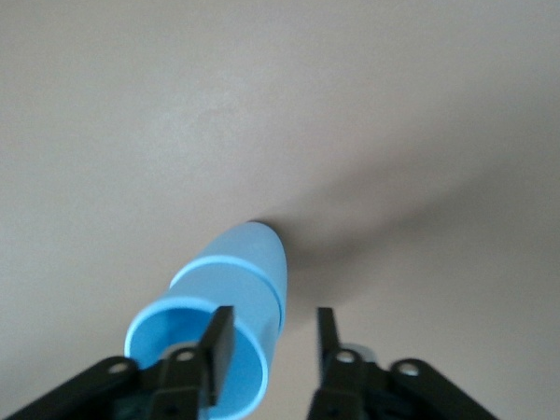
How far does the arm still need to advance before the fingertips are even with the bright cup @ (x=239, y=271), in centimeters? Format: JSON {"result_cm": 5.3}
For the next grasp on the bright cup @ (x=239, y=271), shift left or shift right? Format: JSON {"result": "left"}
